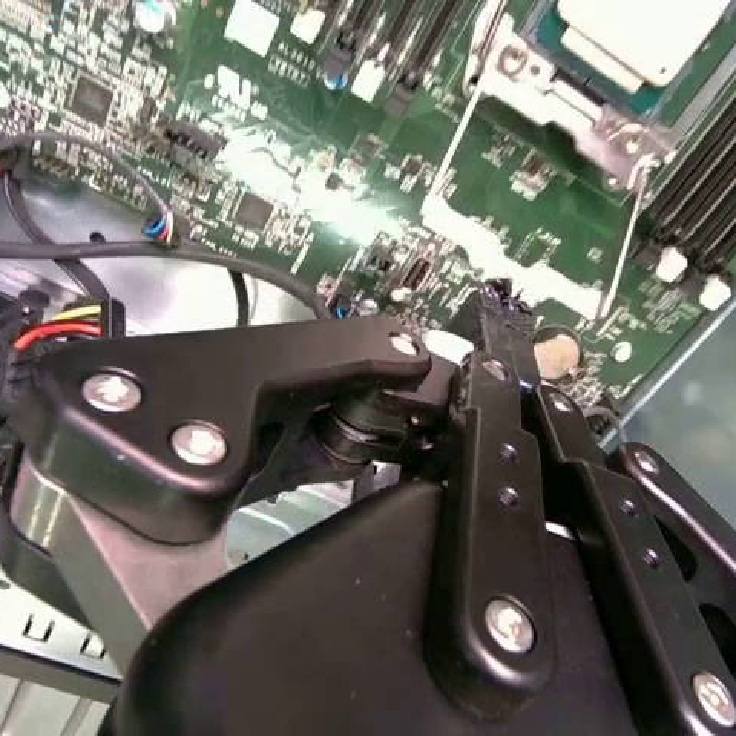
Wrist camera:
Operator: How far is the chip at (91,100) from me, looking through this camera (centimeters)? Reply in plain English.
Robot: In camera coordinates, the chip at (91,100) has a depth of 19 cm.
